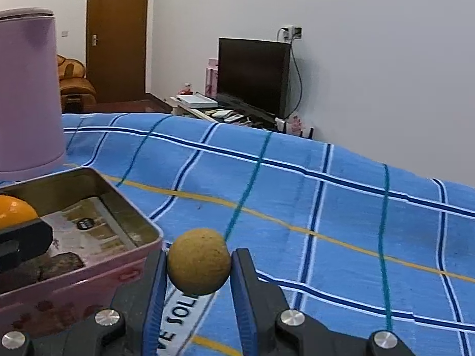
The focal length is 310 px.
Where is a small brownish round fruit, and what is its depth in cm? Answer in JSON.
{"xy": [199, 267], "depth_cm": 11.2}
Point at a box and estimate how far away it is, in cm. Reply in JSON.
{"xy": [142, 219], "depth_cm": 23.6}
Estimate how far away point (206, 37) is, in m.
2.697
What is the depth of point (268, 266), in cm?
25.2
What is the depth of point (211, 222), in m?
0.310
